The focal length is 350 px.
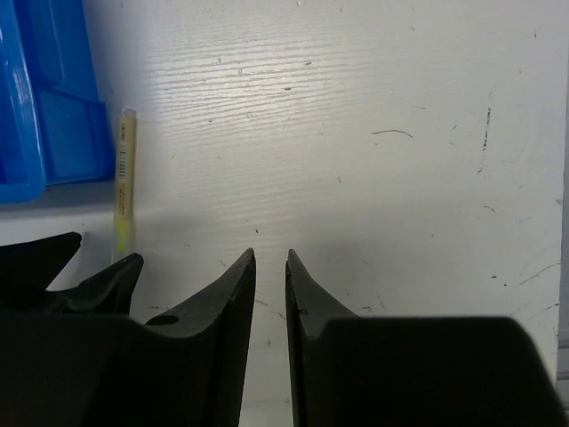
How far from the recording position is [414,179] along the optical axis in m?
0.251

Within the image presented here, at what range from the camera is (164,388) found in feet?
0.153

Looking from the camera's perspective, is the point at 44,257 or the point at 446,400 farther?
the point at 44,257

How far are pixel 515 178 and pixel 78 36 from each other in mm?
315

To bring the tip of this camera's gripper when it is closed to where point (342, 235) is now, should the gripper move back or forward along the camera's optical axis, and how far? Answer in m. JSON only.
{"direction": "forward", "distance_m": 0.112}

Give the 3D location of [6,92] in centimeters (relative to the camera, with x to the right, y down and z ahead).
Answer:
(-20.0, -9.0, 24.7)

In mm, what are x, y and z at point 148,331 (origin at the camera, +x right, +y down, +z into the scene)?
(-16, 13, 41)

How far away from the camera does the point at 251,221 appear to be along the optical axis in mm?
262

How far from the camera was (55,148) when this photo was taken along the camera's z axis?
192 mm

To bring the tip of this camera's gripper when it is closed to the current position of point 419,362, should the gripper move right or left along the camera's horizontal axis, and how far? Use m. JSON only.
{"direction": "right", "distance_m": 0.018}

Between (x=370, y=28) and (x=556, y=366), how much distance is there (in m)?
0.297

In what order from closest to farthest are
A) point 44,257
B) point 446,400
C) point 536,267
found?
point 446,400 → point 44,257 → point 536,267

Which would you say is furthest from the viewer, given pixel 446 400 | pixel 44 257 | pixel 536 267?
pixel 536 267

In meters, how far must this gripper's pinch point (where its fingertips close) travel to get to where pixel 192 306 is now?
0.066

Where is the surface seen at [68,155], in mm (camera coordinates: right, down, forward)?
(-128, -38, 203)

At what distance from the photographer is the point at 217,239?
0.873ft

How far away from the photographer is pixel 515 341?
3.2cm

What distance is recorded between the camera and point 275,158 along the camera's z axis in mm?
252

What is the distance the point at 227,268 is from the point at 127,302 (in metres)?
0.074

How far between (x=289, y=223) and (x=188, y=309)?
18.0 centimetres

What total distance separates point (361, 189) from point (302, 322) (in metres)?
0.192

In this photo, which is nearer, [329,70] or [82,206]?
[329,70]

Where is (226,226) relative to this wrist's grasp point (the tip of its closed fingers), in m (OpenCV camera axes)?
(-0.038, -0.011, 0.114)

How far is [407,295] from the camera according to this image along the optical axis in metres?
0.268

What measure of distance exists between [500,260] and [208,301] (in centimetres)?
24.9

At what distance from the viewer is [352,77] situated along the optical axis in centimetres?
23.9

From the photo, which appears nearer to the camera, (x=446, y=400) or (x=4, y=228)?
(x=446, y=400)
